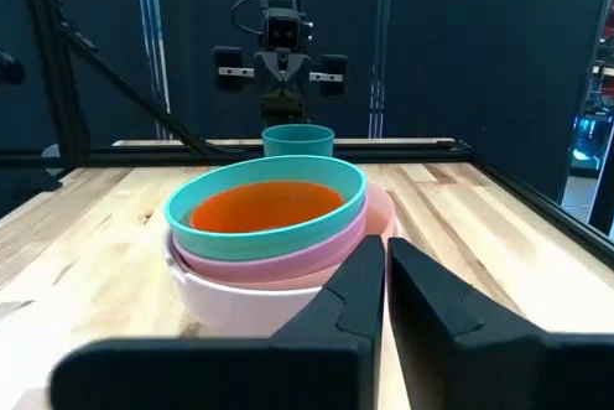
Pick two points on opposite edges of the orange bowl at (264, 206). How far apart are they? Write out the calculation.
True span ≈ 12.2 cm
Edges: (191, 216), (339, 195)
Span in pixels = √((339 − 191)² + (216 − 195)²) = 149 px
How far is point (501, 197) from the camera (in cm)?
63.1
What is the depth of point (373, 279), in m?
0.078
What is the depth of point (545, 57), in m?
1.582
